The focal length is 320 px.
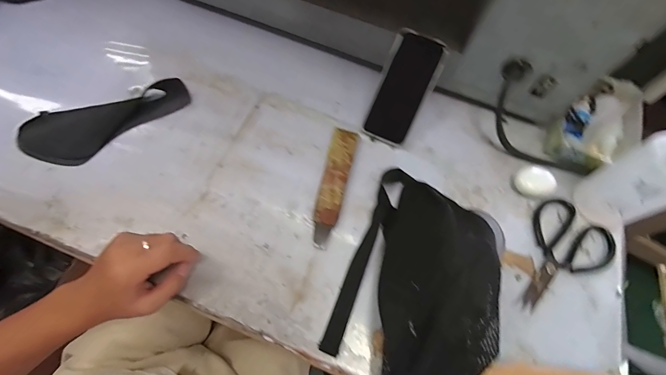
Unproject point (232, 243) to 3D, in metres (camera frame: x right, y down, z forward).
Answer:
(-0.134, 0.074, 0.433)

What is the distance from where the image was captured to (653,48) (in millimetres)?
513

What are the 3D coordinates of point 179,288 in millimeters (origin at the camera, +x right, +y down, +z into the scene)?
(-179, 118, 380)

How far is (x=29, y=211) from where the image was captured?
424mm

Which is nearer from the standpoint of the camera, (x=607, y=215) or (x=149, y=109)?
(x=607, y=215)

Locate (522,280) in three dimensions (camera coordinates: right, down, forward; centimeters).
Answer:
(25.6, 12.5, 43.7)

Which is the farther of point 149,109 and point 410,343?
point 149,109

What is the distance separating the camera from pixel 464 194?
489mm

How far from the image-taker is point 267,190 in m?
0.469

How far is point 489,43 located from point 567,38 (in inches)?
3.55

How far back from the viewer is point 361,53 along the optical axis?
55.8 centimetres

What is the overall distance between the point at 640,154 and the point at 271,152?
48.9 cm

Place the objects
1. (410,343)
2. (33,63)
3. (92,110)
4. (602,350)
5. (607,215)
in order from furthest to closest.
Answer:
1. (33,63)
2. (92,110)
3. (607,215)
4. (602,350)
5. (410,343)

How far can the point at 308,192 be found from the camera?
47.2cm

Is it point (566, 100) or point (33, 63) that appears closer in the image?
point (566, 100)

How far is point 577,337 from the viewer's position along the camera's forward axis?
416 mm

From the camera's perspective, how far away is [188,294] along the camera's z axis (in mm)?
400

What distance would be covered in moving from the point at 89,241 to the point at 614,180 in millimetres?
698

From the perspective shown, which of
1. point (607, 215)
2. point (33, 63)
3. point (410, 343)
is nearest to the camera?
point (410, 343)

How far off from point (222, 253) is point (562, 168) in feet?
1.751

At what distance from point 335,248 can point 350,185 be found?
3.80 inches

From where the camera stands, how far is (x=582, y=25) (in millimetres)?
397

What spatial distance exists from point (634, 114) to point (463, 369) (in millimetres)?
518
